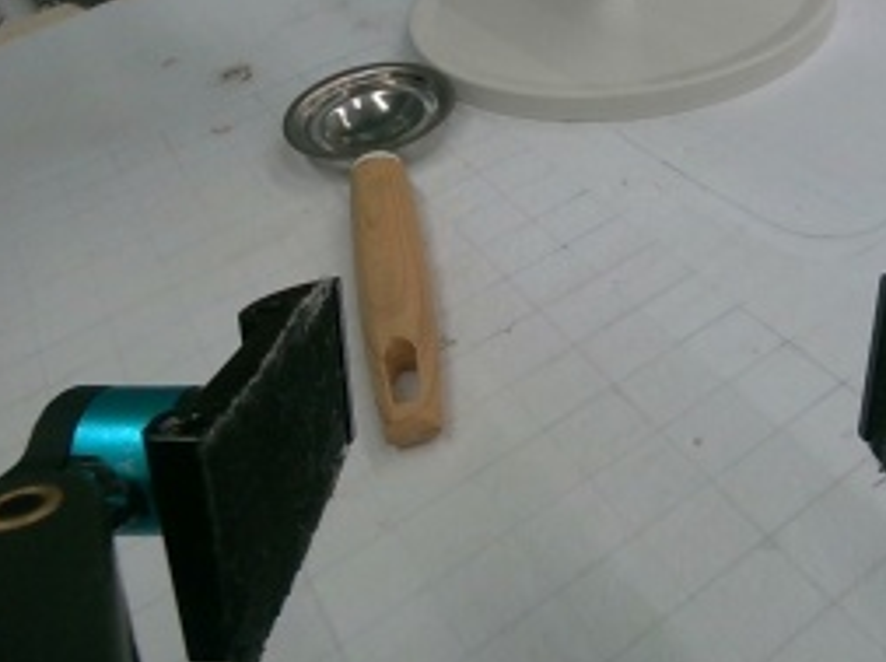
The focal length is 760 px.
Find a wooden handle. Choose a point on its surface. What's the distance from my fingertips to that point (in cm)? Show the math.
Where the fingertips would meet: pixel (589, 340), depth ~ 11.2 cm
Wooden handle: pixel (397, 309), depth ~ 22.6 cm
Forward = object depth - fingertip depth = 22.6 - 11.2 = 11.4 cm
Right of the fingertips ~ -4.8 cm
Down from the fingertips ~ -0.2 cm
Straight-line distance = sqrt(forward**2 + right**2 + down**2) = sqrt(11.4**2 + (-4.8)**2 + (-0.2)**2) = 12.4 cm
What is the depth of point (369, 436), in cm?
21.5
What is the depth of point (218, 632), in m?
0.068
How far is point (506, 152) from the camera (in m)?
0.305
